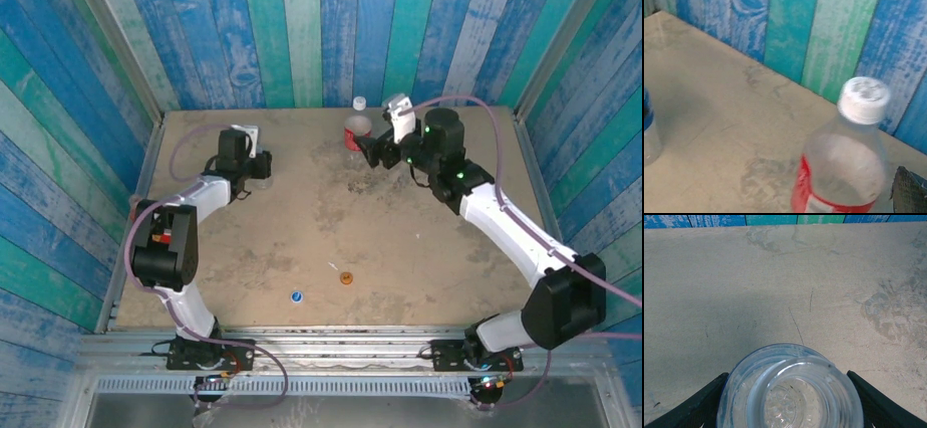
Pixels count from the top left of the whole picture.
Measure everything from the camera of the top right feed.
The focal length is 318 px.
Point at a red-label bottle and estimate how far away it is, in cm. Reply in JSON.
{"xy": [839, 189], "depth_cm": 24.5}
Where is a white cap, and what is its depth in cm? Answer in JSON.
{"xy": [865, 99], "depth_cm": 20.2}
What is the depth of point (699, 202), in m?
0.419
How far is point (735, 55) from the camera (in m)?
0.665
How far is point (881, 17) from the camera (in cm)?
45.2
